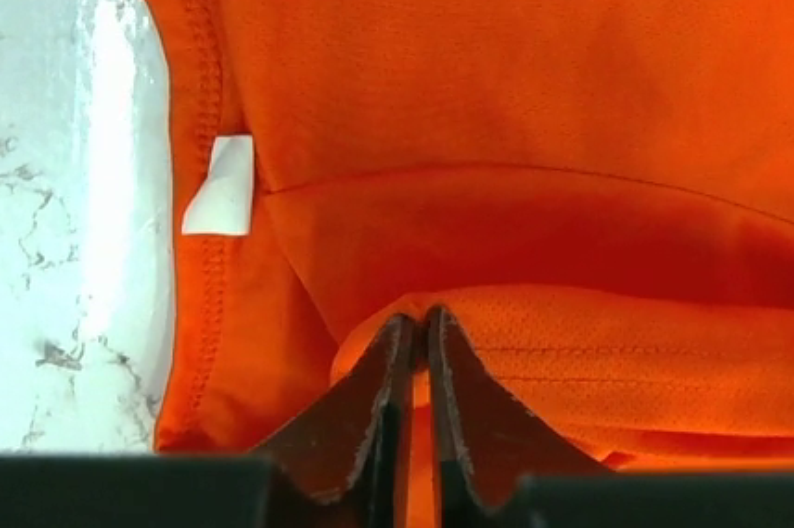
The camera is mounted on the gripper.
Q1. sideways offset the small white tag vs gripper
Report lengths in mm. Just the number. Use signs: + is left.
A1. +49

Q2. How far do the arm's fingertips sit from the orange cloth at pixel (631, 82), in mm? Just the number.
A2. 90

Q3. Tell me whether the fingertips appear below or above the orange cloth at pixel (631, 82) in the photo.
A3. below

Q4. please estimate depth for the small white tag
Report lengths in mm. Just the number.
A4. 177

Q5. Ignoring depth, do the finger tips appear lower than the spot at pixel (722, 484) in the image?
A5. no

